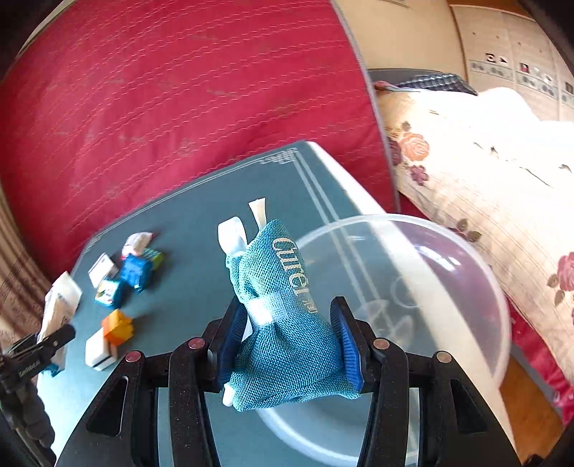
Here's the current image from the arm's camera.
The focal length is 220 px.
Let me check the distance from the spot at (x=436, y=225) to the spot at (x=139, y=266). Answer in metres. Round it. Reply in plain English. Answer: Measured in 3D, the distance from the spot at (x=436, y=225) to the spot at (x=139, y=266) is 0.39 m.
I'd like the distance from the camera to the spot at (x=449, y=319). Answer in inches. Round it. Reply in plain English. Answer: Seen from the camera, the spot at (x=449, y=319) lies at a depth of 6 in.
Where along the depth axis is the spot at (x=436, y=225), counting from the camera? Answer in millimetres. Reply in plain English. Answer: From the viewpoint of this photo, the spot at (x=436, y=225) is 188 mm away.
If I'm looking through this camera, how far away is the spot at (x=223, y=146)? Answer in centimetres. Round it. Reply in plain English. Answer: Along the camera's viewing axis, the spot at (x=223, y=146) is 59 cm out.
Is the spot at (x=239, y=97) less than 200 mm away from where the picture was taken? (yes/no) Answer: no
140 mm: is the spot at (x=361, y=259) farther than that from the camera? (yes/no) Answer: yes
